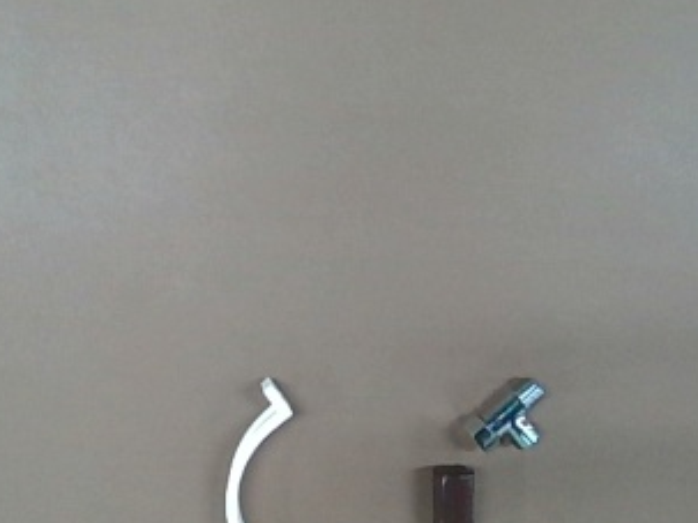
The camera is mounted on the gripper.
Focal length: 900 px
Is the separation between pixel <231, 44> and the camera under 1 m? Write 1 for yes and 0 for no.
1
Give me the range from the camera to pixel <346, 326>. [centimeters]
~62.3 cm
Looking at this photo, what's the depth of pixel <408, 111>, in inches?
~24.4 in
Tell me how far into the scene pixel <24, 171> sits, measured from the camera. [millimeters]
~602 mm
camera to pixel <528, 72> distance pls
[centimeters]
~62.5 cm
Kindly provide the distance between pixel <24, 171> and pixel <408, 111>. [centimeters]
~26.4 cm
